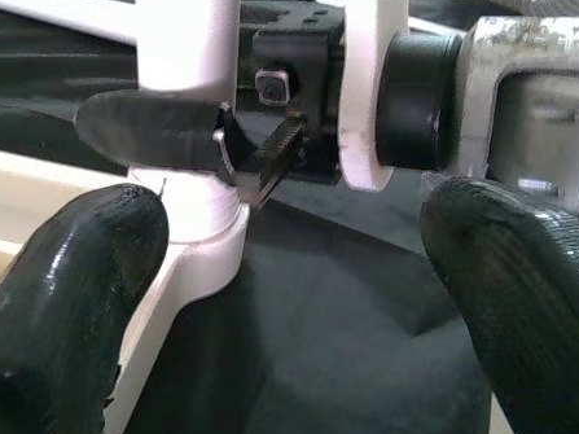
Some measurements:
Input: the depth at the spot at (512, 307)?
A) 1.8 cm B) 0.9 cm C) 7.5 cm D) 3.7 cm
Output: C)
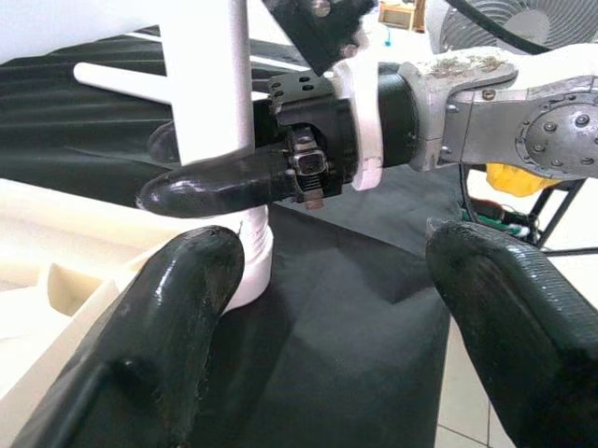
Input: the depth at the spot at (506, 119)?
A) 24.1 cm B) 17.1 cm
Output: B)
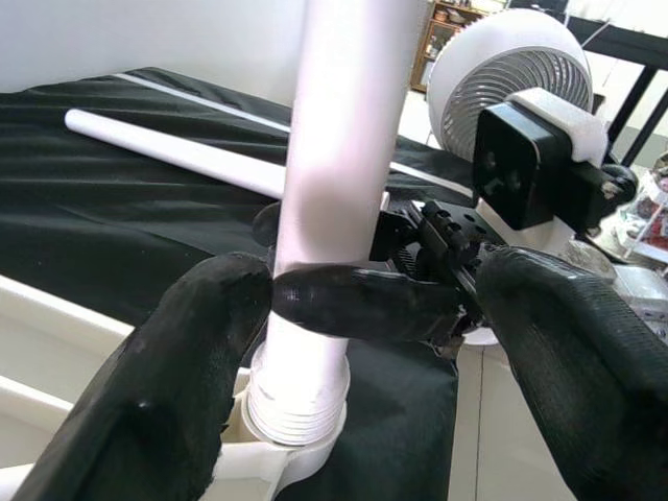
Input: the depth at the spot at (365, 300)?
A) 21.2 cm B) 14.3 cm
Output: B)
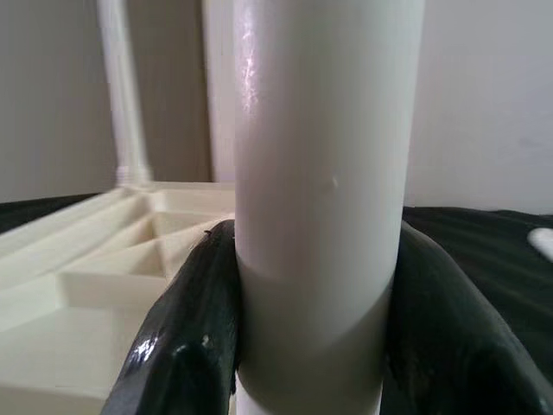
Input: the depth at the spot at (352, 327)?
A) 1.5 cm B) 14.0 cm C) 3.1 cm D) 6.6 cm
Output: D)
